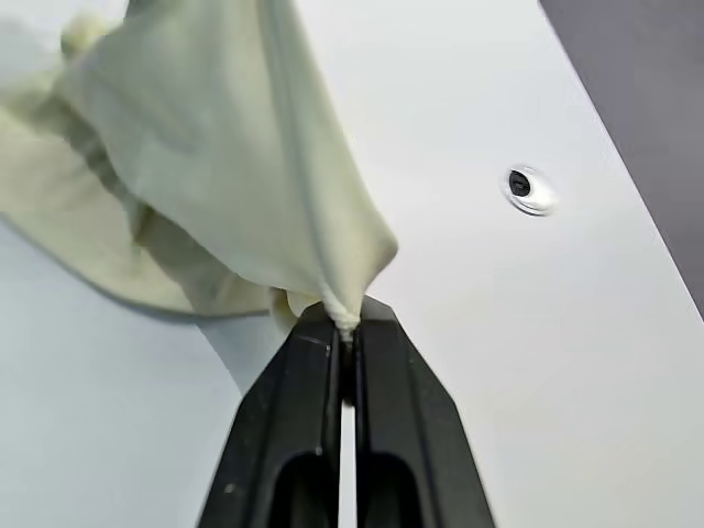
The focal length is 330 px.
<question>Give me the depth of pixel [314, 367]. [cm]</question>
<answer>6.4</answer>
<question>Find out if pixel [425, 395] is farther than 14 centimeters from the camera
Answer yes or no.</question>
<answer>No</answer>
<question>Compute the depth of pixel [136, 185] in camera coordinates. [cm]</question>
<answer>18.8</answer>
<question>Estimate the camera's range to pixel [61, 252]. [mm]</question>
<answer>188</answer>
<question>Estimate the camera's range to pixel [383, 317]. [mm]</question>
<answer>76</answer>
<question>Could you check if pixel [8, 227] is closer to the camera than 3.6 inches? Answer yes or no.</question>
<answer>No</answer>
